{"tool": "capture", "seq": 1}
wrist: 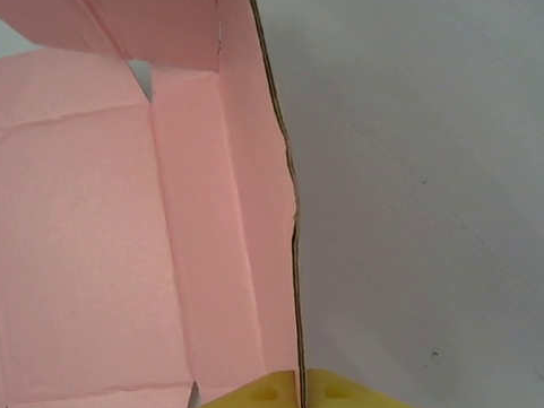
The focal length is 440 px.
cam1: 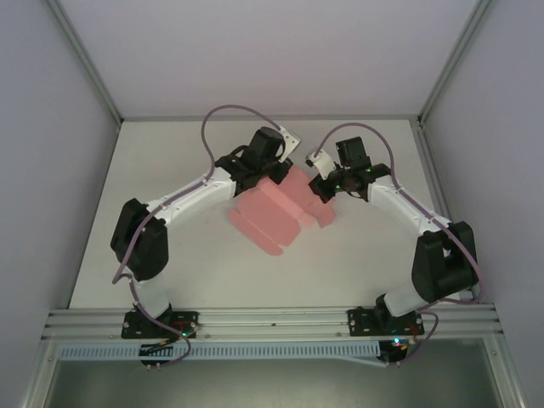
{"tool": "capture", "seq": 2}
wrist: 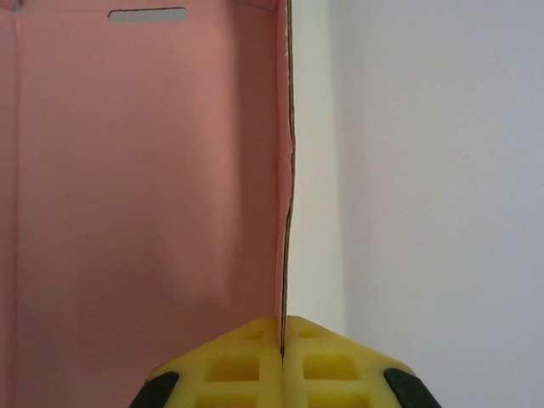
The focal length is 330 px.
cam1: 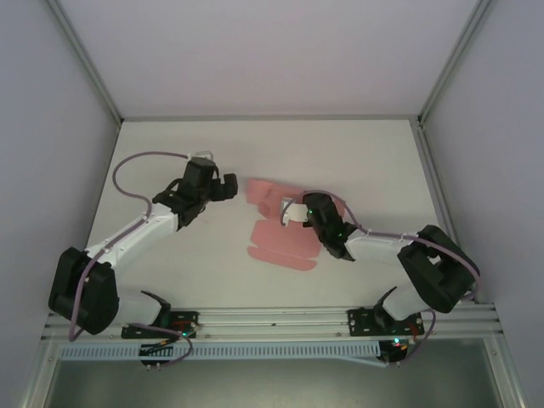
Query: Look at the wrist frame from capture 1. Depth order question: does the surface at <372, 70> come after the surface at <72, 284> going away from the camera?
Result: Yes.
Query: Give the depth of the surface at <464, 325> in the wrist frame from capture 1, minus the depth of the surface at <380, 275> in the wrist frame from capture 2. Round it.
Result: -26 centimetres.
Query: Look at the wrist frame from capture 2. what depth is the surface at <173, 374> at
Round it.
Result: 6 centimetres.
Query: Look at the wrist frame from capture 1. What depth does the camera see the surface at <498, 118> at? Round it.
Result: 25 centimetres.
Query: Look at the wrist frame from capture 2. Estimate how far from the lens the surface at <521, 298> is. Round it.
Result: 40 centimetres.
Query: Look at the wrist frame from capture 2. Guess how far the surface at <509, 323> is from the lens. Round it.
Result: 41 centimetres.
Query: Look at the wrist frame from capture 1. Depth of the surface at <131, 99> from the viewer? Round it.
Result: 25 centimetres.
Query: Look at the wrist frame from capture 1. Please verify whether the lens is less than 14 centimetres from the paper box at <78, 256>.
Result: No.
